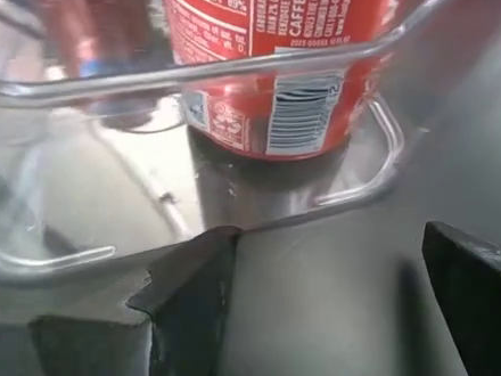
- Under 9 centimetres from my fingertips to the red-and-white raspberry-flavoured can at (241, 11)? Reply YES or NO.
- YES
